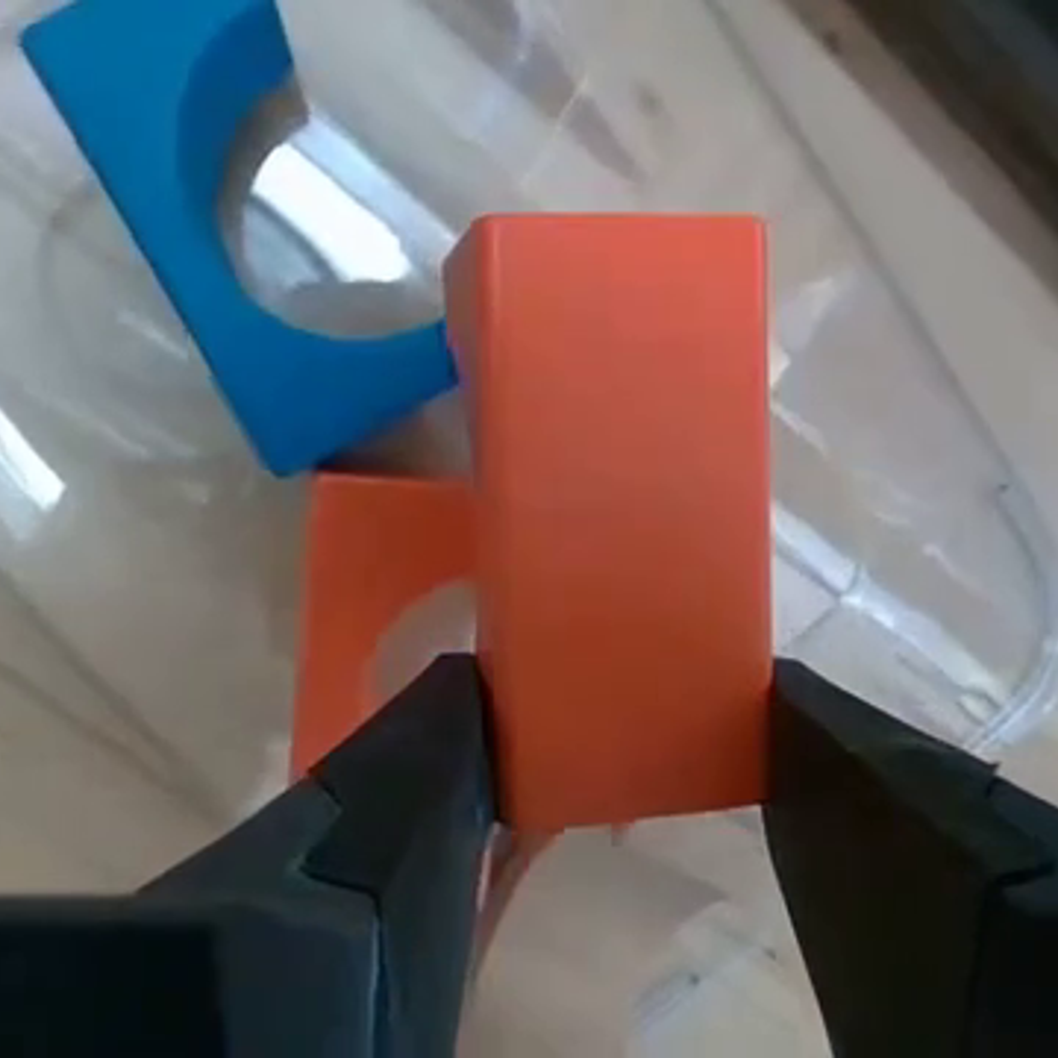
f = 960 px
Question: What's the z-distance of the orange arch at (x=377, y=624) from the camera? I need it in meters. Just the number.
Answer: 0.128

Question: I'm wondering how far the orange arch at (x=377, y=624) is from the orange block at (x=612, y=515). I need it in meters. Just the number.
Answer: 0.047

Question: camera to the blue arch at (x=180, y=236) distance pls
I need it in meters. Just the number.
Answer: 0.117

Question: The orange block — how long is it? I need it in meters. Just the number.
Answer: 0.059

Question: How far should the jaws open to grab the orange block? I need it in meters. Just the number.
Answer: 0.029

